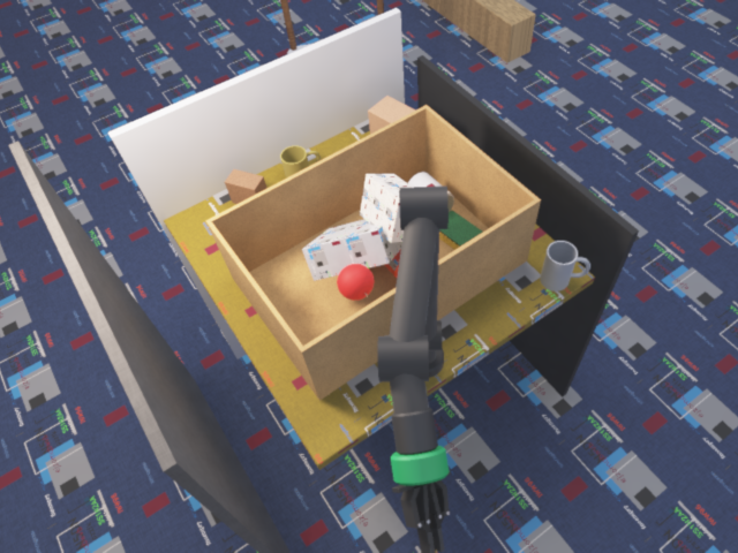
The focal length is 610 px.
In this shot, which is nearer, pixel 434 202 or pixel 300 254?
pixel 434 202

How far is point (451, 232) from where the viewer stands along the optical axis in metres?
1.49

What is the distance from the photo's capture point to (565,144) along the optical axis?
2.78 metres

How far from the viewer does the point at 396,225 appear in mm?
1248

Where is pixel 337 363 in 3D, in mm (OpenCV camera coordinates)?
(-64, 176, 1236)

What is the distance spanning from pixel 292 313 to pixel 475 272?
437 millimetres

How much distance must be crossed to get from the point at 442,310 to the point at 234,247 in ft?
1.64

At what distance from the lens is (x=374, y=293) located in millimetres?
1444

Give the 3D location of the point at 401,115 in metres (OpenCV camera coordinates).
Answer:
(0.089, -0.434, 1.633)

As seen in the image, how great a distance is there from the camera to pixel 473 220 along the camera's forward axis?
1547 millimetres

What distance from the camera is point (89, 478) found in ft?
6.79

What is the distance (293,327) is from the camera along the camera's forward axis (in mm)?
1408

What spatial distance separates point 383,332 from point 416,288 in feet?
1.51

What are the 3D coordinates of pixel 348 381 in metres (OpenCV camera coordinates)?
(-0.043, 0.229, 1.321)

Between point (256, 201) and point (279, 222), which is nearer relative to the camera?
point (256, 201)

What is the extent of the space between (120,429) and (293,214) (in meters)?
1.19

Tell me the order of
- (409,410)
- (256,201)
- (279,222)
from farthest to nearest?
(279,222) → (256,201) → (409,410)

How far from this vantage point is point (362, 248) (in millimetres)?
1285

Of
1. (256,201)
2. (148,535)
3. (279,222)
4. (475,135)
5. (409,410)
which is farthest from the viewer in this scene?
(148,535)

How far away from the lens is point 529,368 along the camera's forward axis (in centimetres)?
215.4

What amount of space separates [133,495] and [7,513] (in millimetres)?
401

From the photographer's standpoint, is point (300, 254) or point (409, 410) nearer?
point (409, 410)

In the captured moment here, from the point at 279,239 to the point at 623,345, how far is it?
1.38 m
